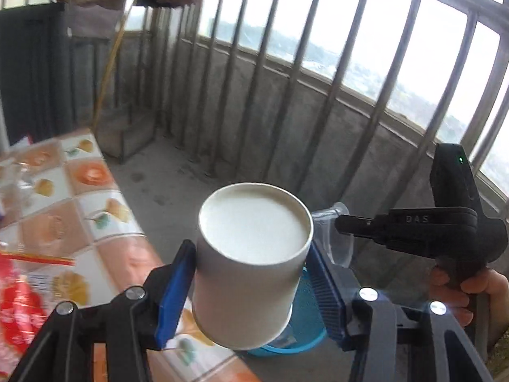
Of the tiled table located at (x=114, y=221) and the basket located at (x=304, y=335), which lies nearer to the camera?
the tiled table
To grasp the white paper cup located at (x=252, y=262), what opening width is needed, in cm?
4.9 cm
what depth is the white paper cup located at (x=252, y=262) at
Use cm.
9.3 cm
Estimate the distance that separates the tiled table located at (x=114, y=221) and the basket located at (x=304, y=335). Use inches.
21.3 in
